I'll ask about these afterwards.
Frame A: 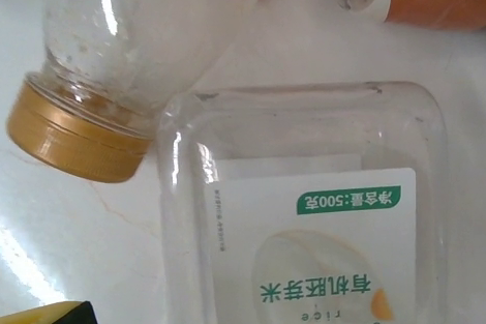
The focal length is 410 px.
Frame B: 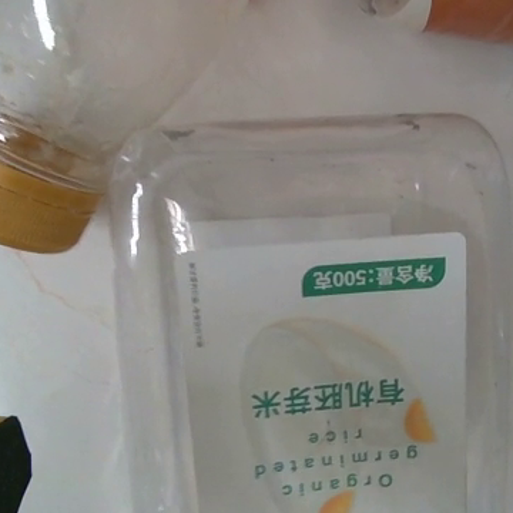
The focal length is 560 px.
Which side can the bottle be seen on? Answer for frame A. Left
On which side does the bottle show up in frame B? Left
